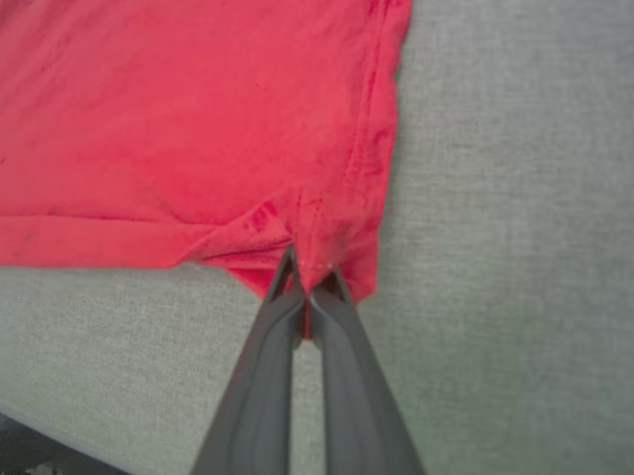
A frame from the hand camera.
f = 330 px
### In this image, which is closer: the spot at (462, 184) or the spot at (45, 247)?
That's the spot at (462, 184).

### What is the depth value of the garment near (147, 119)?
Roughly 7.0 inches.

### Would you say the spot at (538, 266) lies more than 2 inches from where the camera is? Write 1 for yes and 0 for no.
1

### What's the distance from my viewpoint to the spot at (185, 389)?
Somewhere near 5.6 inches.

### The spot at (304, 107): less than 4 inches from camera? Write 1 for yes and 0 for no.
0

